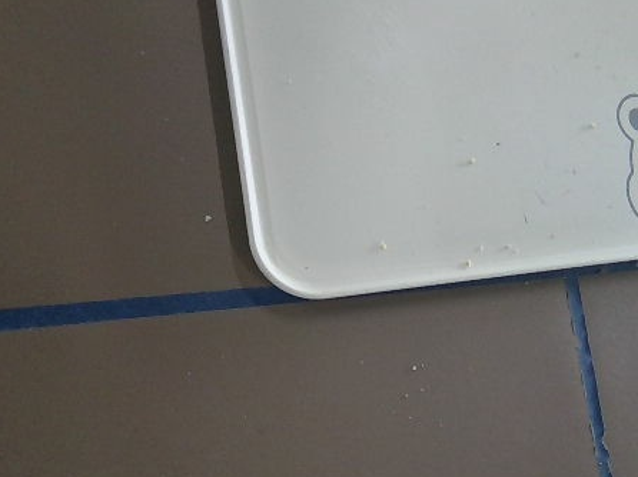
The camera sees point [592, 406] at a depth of 15.2 in.
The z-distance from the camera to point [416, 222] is 14.8 in.
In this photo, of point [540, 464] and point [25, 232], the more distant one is point [540, 464].
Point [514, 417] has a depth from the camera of 14.5 in.
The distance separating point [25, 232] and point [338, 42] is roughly 7.8 in.
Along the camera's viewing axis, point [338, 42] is 15.2 in out.
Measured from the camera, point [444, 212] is 15.1 in away.
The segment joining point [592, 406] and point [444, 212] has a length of 5.8 in.
